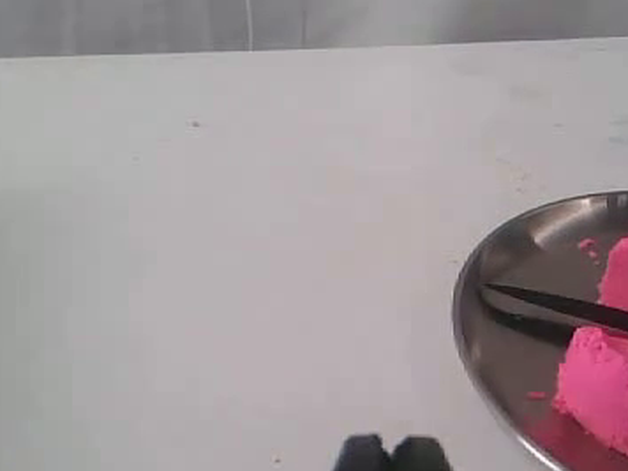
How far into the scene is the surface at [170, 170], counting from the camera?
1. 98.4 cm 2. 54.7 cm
2
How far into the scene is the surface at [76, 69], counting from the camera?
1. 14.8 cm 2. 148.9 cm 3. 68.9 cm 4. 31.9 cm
3
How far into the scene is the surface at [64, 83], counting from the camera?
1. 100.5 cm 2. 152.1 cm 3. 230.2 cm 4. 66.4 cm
4
